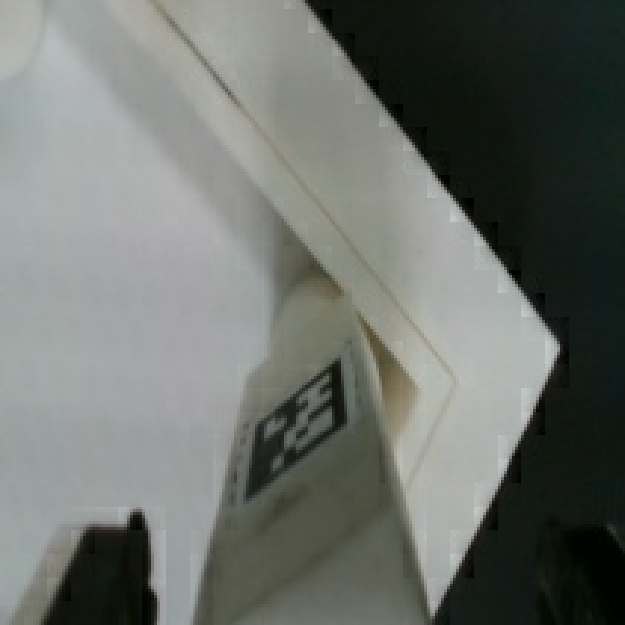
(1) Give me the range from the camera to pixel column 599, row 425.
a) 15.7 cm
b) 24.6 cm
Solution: a
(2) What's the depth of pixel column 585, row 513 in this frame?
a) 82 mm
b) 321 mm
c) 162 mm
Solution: c
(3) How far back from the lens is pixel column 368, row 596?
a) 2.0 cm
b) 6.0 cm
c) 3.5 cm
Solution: b
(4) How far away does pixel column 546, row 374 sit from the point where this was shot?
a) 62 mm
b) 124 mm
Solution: b
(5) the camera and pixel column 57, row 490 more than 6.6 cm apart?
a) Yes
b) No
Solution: a
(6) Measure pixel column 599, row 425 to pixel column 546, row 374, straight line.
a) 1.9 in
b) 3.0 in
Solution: a
